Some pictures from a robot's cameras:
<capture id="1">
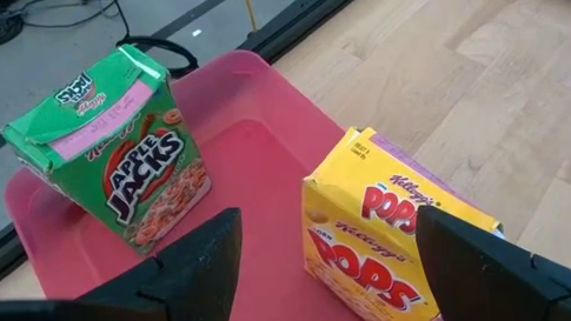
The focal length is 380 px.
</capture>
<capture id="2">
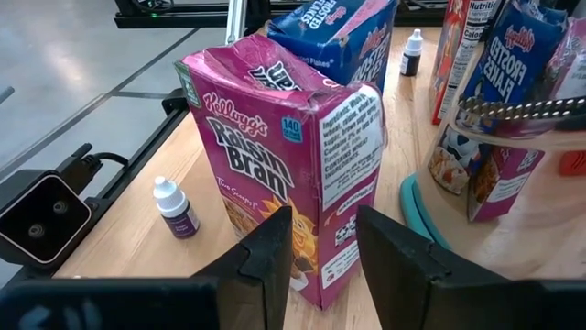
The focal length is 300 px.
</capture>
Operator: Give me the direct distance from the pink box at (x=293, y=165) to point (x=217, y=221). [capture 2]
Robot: around 13.0 cm
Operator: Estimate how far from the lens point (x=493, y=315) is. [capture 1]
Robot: around 7.2 cm
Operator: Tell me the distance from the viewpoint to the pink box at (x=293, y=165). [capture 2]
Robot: around 10.0 cm
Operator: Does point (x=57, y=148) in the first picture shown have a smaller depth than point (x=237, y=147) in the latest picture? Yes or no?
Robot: no
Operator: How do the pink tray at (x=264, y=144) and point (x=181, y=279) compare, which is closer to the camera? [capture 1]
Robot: point (x=181, y=279)
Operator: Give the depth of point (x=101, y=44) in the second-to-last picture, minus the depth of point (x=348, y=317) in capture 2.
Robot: 152.9 cm
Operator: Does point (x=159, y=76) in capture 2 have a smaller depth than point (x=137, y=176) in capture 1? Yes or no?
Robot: no
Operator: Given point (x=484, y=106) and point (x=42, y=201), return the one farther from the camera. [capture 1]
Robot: point (x=484, y=106)
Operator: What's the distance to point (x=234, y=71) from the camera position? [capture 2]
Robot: around 11.1 cm
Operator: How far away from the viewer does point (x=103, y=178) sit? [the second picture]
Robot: around 25.5 cm
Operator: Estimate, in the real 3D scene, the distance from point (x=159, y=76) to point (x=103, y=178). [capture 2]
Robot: around 235.7 cm
